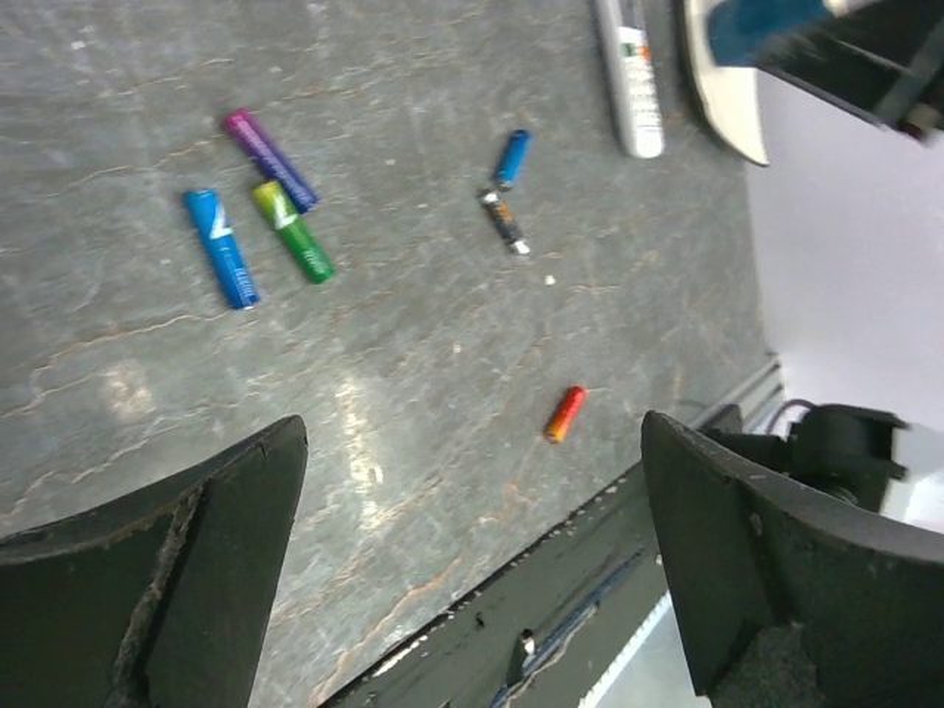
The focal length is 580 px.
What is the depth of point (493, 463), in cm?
31.7
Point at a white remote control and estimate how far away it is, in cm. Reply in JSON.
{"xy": [627, 55], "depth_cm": 42.2}
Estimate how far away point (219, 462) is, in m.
0.11
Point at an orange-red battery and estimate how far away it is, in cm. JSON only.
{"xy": [555, 431], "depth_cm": 35.3}
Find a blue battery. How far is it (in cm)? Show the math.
Pixel: (204, 207)
Endpoints: (197, 191), (248, 307)
Size in the image = sqrt((248 - 197)**2 + (307 - 191)**2) = 127 px
Physical size ~ 4.2 cm
Distance = focal length * physical size / size in the image = 580 * 4.2 / 127 = 19.2 cm
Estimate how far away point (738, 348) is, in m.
0.65
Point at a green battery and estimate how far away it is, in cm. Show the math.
Pixel: (270, 195)
Endpoints: (261, 184), (325, 280)
Size in the image = sqrt((325 - 261)**2 + (280 - 184)**2) = 115 px
Physical size ~ 4.2 cm
Distance = focal length * physical size / size in the image = 580 * 4.2 / 115 = 21.2 cm
